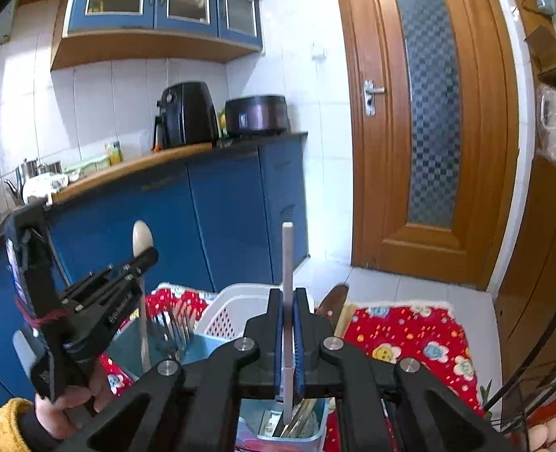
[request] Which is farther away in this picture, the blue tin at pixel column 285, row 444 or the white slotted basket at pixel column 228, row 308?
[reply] white slotted basket
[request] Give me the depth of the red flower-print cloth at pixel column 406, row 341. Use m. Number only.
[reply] 0.290
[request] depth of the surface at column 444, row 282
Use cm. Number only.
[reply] 114.8
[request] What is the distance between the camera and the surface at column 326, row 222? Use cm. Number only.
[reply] 145.7
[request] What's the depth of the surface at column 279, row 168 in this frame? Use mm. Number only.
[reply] 1176
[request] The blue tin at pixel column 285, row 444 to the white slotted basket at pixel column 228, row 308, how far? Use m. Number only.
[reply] 0.215
